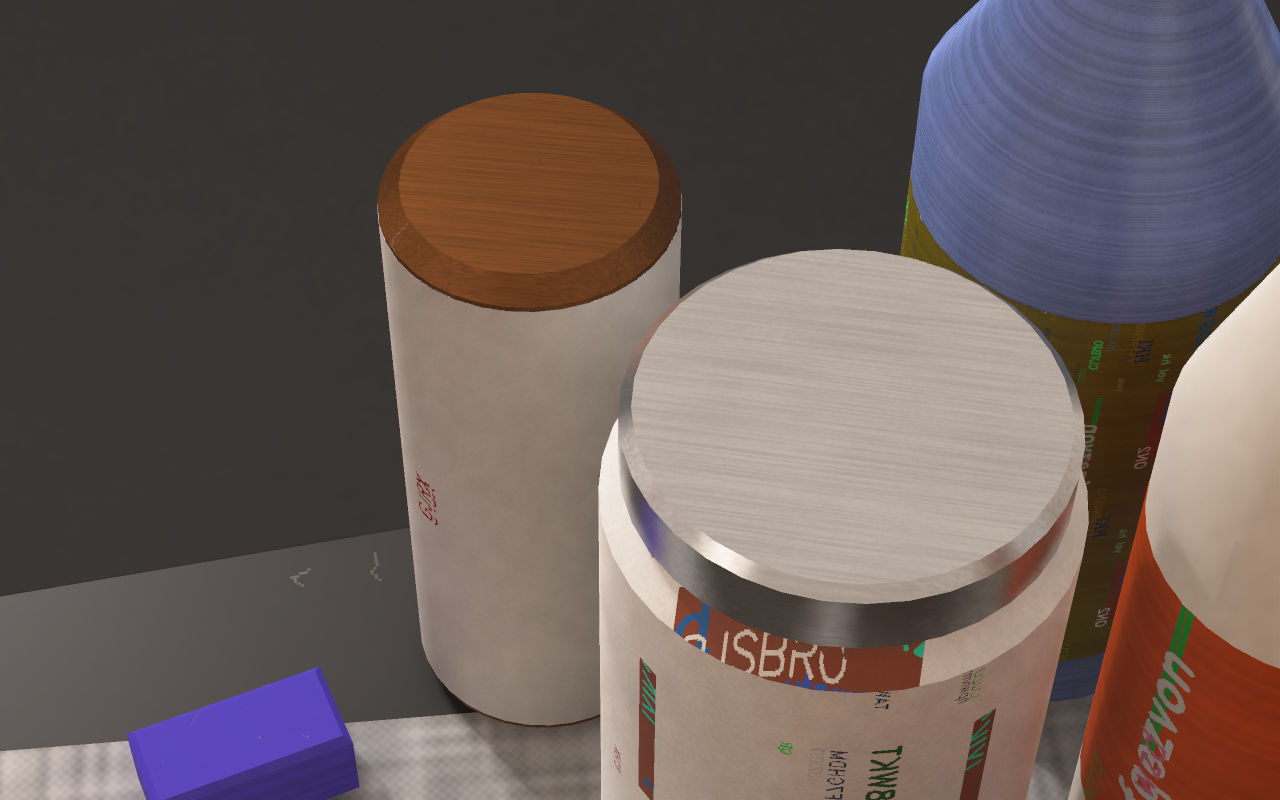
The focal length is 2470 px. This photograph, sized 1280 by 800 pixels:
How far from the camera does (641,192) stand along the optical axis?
0.426 metres

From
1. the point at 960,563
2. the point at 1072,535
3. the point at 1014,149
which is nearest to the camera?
the point at 960,563

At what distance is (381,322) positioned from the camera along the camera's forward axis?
142.0 cm

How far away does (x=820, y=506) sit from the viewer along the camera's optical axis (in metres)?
0.363

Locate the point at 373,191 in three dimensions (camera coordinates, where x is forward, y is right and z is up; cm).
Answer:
(149.0, -16.1, 12.6)

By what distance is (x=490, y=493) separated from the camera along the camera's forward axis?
1.483 ft

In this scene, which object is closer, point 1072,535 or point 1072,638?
point 1072,535

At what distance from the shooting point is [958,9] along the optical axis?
1.605 m

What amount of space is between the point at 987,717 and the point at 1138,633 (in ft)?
0.139

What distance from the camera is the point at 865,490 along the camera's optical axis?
1.199 ft

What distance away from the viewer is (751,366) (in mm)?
381

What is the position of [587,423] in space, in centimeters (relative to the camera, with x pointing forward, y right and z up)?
(43.8, -0.9, -0.4)

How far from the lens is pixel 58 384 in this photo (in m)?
1.387

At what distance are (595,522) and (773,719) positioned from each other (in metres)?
0.094

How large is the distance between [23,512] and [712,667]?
101.4 cm

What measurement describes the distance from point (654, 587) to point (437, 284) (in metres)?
0.072

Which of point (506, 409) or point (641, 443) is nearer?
point (641, 443)
